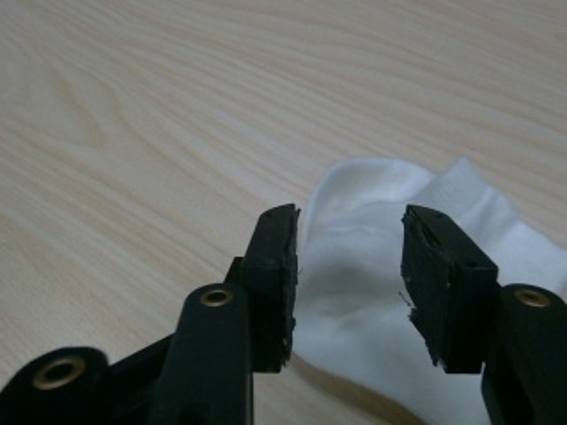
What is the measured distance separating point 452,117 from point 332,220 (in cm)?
9.0

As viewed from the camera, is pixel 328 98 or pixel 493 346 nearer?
pixel 493 346

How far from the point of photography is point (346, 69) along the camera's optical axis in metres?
0.201

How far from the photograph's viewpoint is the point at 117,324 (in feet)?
0.498

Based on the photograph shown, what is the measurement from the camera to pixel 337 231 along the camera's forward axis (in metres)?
0.131

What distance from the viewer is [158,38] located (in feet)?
0.739

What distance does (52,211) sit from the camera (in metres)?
0.179

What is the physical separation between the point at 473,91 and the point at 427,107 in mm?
27

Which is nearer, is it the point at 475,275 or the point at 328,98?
the point at 475,275

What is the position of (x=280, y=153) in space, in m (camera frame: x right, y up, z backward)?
(-0.001, 0.028, -0.180)

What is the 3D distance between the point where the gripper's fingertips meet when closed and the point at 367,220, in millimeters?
27

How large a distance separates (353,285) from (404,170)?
0.053m

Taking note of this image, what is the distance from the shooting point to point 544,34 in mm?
199

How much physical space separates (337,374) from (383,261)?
40 mm

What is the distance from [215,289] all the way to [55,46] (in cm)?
22.4

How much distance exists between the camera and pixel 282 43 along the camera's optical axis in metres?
0.214

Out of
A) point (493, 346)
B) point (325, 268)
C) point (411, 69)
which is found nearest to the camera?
point (493, 346)

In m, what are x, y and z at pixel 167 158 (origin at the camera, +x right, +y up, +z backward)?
(-0.054, 0.025, -0.185)

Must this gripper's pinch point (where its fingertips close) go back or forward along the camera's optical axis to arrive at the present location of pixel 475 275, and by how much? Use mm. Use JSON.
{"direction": "back", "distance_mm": 42}

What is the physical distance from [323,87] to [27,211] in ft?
0.489

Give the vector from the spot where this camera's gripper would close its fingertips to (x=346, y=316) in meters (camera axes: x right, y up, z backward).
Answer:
(0.004, -0.030, -0.025)

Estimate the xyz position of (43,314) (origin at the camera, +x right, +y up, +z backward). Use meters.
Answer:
(-0.093, -0.040, -0.157)

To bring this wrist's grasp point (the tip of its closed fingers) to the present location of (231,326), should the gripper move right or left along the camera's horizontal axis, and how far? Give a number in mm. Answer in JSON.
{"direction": "left", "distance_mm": 27}

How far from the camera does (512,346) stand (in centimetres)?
5.8

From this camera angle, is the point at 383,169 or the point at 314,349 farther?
the point at 383,169

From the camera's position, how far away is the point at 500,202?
13.3 cm

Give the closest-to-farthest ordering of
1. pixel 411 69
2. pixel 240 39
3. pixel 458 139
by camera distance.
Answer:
pixel 458 139
pixel 411 69
pixel 240 39
